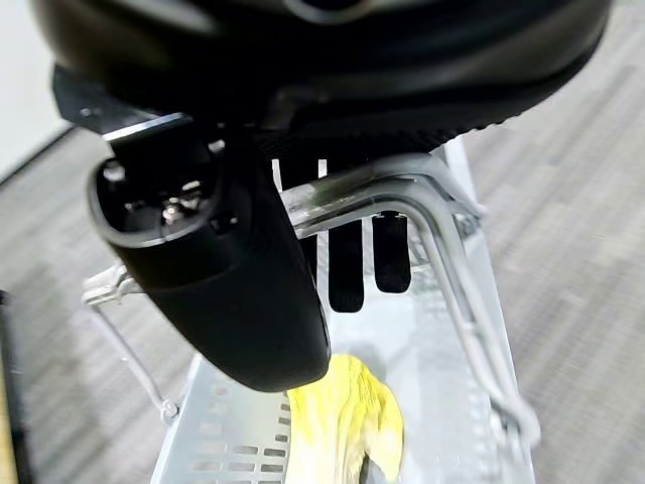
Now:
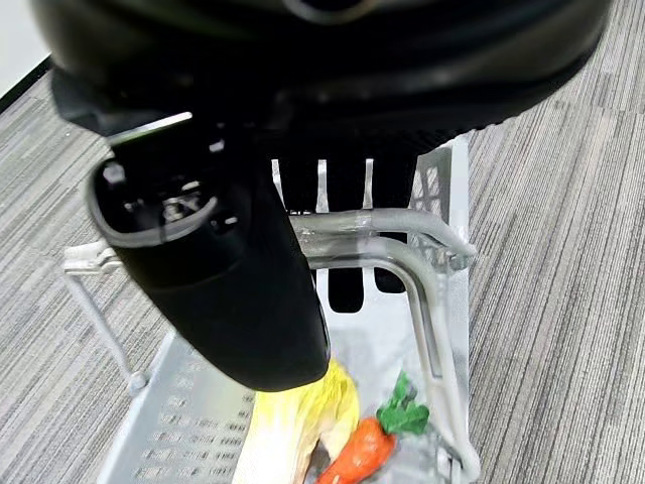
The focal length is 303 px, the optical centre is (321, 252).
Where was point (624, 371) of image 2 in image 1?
out of view
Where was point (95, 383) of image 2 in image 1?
hidden
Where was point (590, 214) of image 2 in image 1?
out of view
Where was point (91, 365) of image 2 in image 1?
hidden
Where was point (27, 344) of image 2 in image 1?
hidden
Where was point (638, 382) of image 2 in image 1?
out of view
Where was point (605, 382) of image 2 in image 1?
out of view
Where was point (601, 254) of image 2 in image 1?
out of view
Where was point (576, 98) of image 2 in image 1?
out of view
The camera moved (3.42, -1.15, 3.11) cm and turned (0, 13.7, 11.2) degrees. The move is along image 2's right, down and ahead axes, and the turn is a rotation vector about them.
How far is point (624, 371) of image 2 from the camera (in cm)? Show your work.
Match in image 1: out of view, so can't triangulate
Estimated depth ≈ 49.1 cm
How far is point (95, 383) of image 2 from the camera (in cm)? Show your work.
Match in image 1: hidden, so can't triangulate
Estimated depth ≈ 70.7 cm
